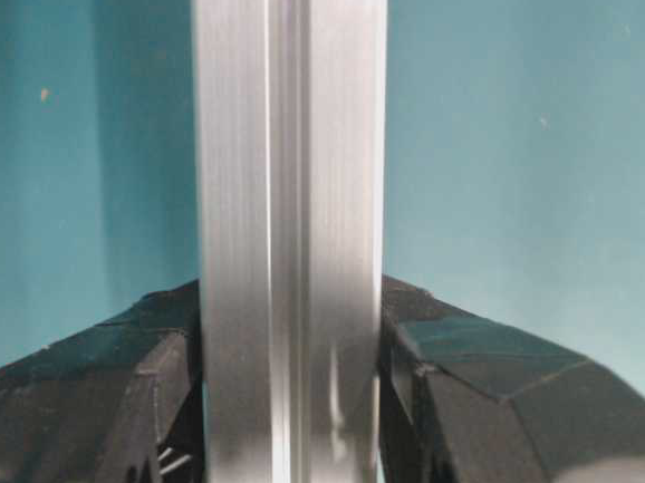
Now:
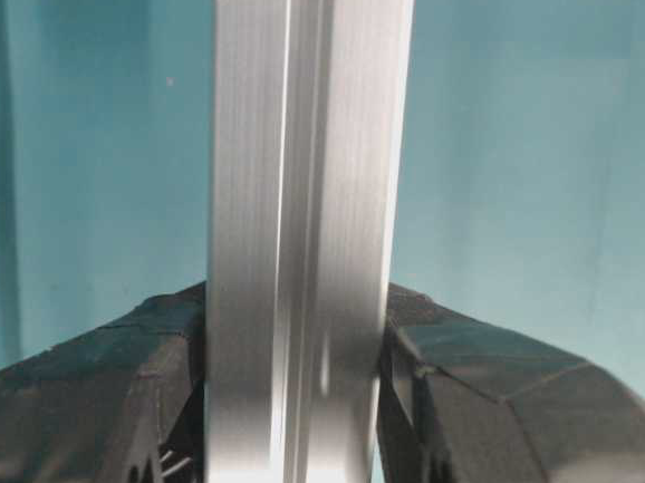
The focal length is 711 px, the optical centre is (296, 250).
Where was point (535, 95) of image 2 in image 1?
out of view
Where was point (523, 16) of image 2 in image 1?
out of view
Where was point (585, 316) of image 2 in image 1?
out of view
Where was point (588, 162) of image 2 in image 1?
out of view
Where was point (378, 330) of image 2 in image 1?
moved
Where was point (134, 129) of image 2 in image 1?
out of view
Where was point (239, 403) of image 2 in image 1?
moved
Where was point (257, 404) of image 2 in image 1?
moved
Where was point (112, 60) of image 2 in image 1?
out of view
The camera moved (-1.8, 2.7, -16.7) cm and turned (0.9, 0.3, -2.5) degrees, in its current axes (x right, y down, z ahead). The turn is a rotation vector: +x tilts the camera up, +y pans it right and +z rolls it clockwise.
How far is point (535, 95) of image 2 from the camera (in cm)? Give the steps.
Same point in image 1: out of view, so can't triangulate
Estimated depth ≈ 35.5 cm
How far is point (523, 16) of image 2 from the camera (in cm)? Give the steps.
Same point in image 1: out of view, so can't triangulate
Estimated depth ≈ 34.7 cm
